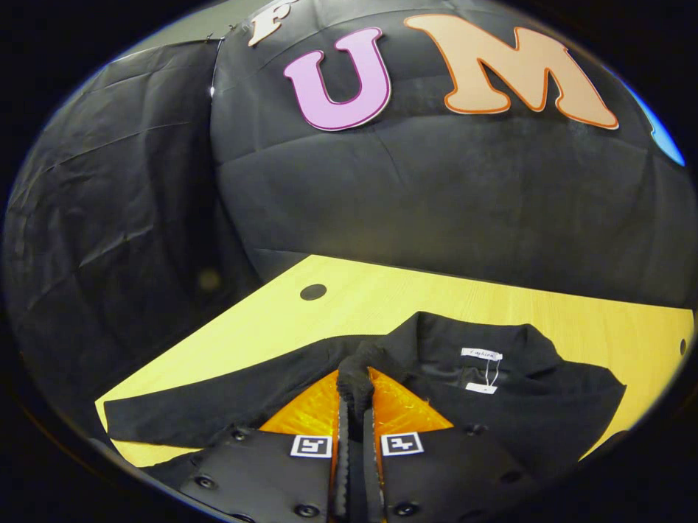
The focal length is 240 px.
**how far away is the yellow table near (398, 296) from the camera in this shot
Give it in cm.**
Estimated at 38.6 cm.

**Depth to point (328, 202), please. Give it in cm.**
Around 59.3 cm.

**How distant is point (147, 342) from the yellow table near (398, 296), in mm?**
That's roughly 909 mm.

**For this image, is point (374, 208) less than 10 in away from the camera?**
no

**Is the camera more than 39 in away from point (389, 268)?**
no

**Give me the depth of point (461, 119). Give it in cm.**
Maybe 35.2 cm.

